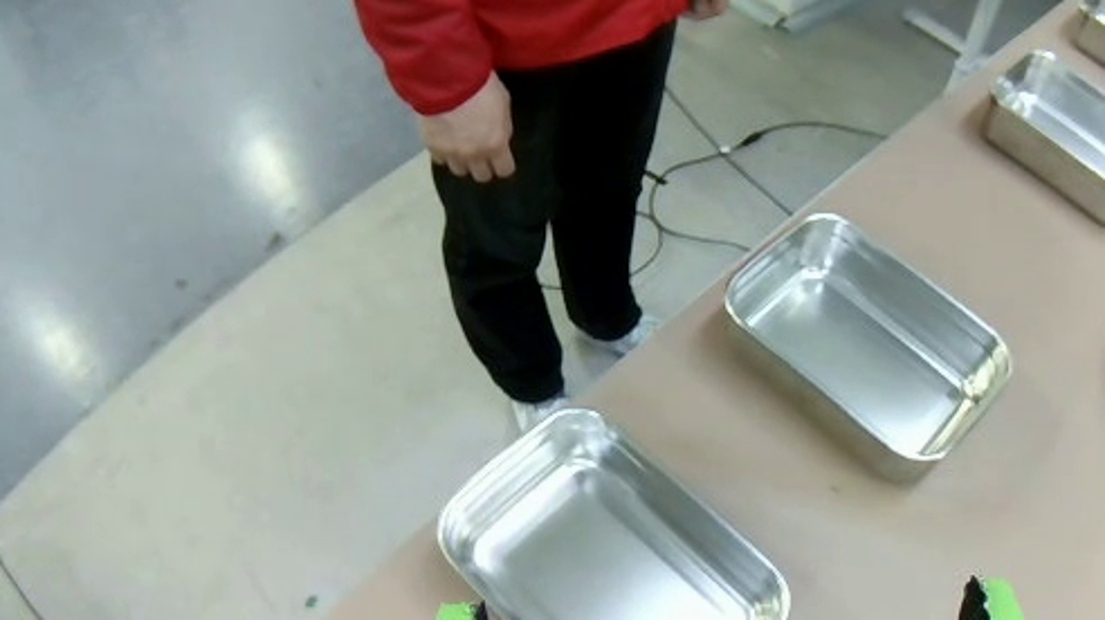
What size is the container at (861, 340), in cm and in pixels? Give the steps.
Actual size ≈ 19.0 cm
Edges: (764, 249), (967, 430)
Size in pixels = √((967 - 764)² + (430 - 249)²) = 272 px
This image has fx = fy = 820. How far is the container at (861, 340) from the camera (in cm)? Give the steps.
Distance = focal length × actual size / size in pixels = 820 × 19.0 / 272 = 57.3 cm
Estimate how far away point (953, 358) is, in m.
0.56
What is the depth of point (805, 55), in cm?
209.7
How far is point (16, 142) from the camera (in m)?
1.88
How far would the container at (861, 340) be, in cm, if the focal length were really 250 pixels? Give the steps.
Distance = focal length × actual size / size in pixels = 250 × 19.0 / 272 = 17.5 cm
